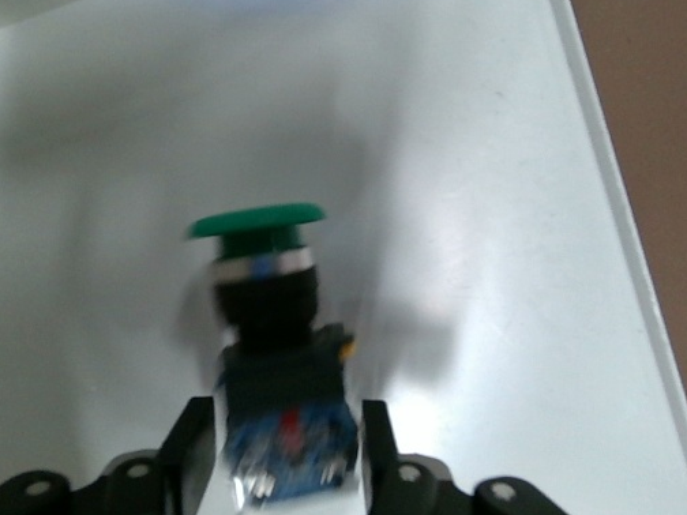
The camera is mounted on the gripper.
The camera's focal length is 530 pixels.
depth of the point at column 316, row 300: 15.8 centimeters
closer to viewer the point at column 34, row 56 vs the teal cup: not in the image
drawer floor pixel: column 472, row 181
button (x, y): column 270, row 319
